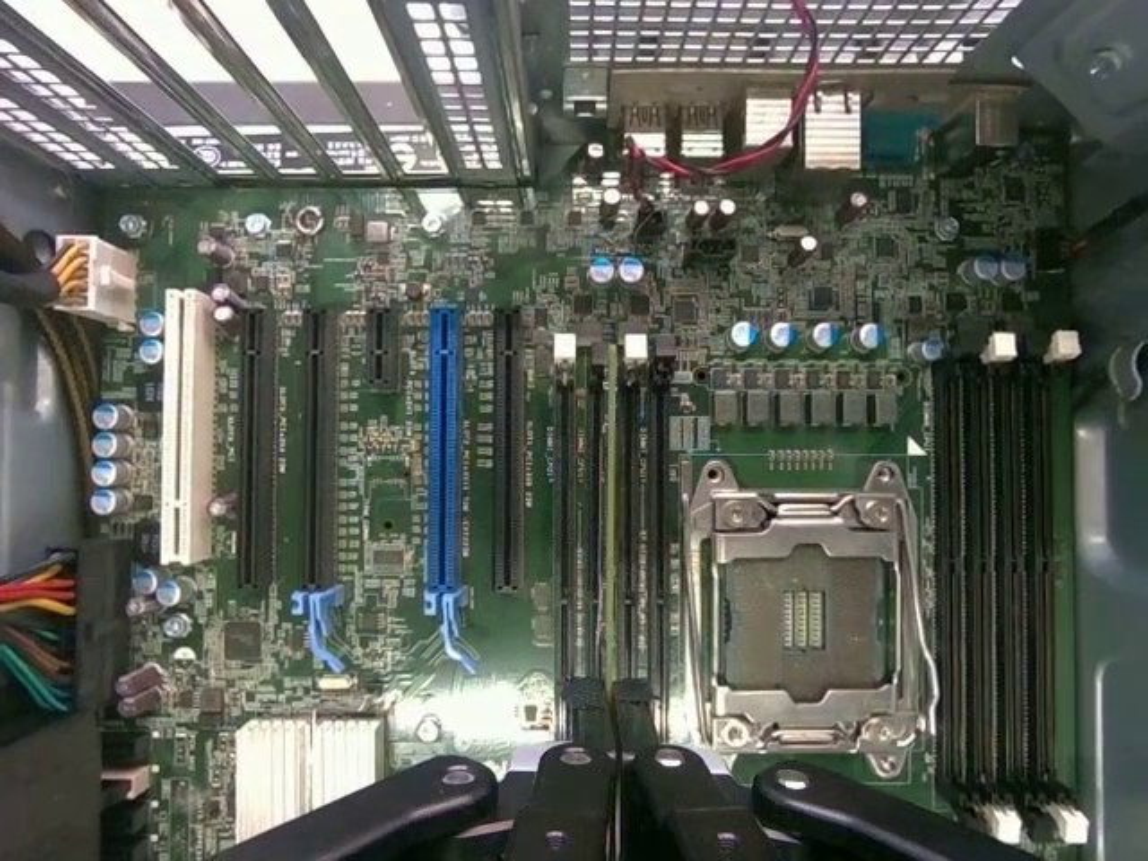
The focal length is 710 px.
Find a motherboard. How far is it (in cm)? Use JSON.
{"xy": [714, 447], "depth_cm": 23.1}
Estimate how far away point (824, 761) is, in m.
0.23
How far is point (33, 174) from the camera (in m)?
0.21
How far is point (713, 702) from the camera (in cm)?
22.6
